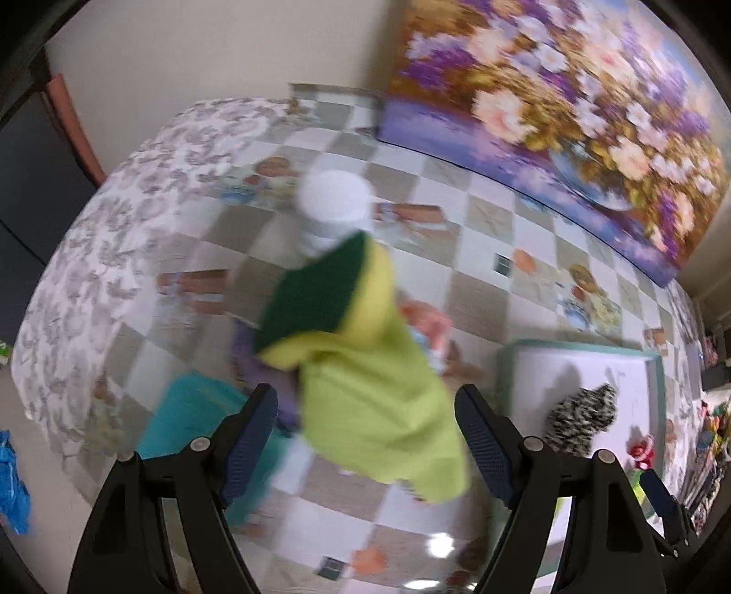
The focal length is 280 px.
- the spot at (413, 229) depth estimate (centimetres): 28.4
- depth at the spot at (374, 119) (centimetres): 35.4
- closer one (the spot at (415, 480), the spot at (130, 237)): spot at (415, 480)
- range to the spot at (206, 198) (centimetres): 29.0
